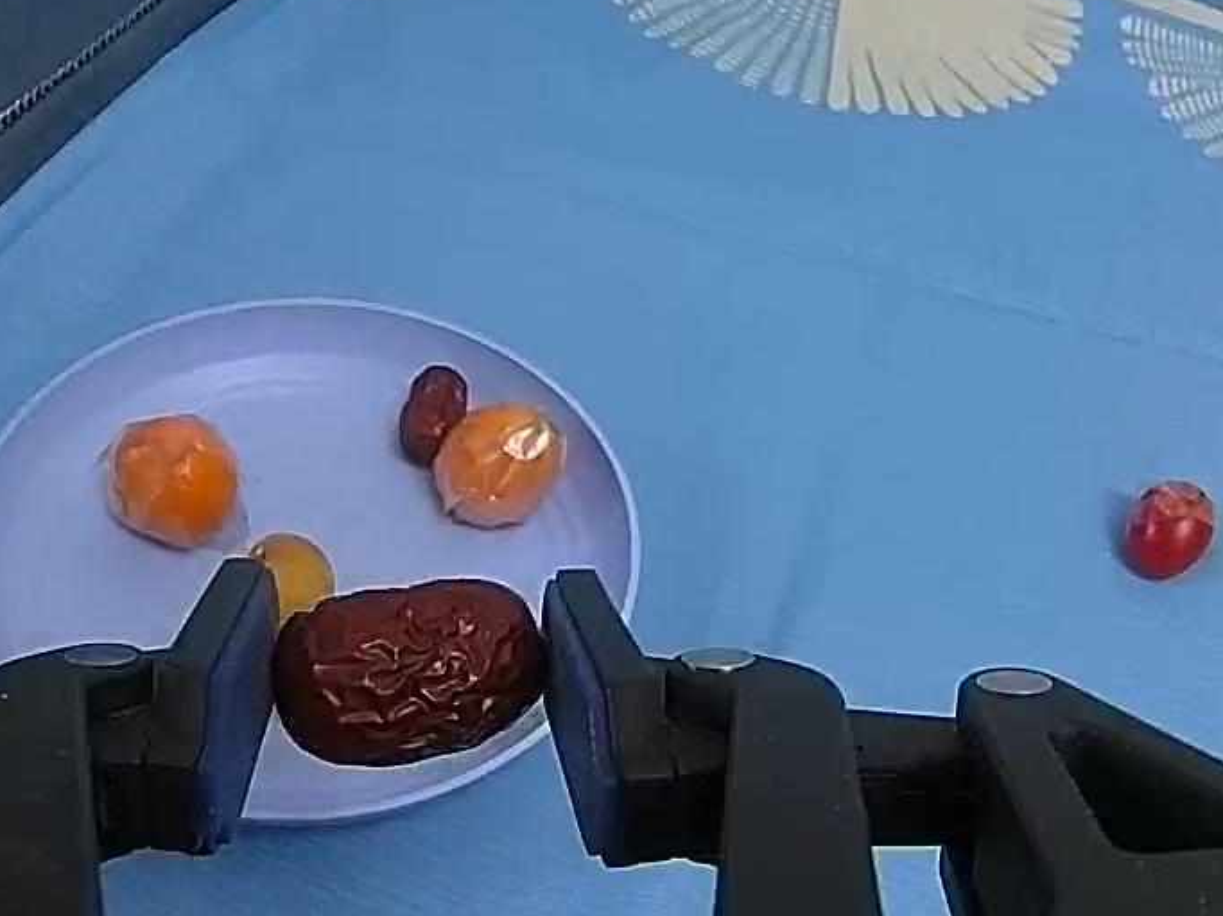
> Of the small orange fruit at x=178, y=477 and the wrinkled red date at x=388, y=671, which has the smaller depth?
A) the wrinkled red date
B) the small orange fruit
A) the wrinkled red date
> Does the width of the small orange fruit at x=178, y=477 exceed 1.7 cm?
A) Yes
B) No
A) Yes
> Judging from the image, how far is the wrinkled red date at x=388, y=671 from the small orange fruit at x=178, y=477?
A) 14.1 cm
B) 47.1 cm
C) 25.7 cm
C) 25.7 cm
